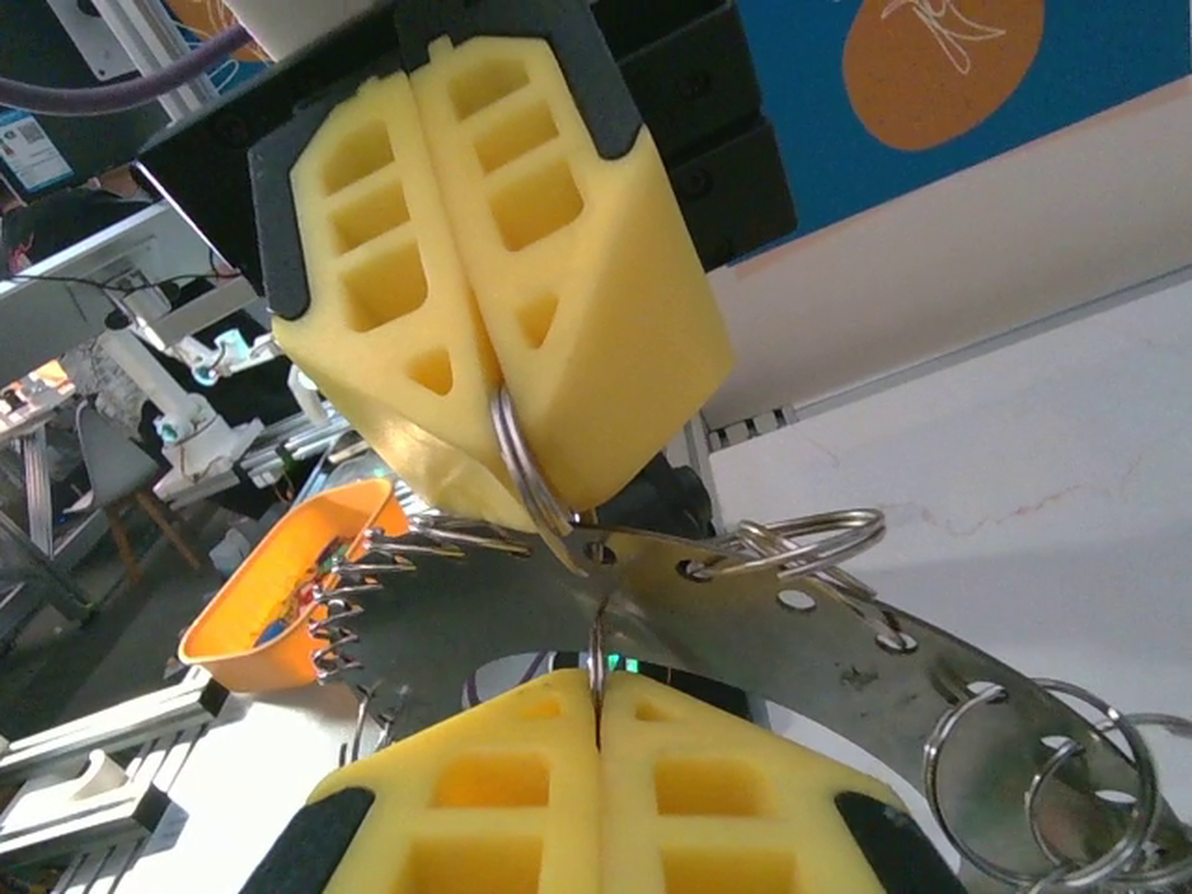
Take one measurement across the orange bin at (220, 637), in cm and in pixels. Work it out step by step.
Physical size: about 24.6 cm
Edges: (230, 688), (358, 481)
Apparent size = sqrt((358 - 230)^2 + (688 - 481)^2) = 243 px
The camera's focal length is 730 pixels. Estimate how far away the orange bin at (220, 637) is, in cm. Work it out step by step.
Distance = focal length * physical size / apparent size = 730 * 24.6 / 243 = 73.9 cm
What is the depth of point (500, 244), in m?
0.08
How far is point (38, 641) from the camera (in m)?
3.24
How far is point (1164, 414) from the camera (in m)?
0.50
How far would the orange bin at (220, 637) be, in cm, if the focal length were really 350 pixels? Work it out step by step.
Distance = focal length * physical size / apparent size = 350 * 24.6 / 243 = 35.4 cm
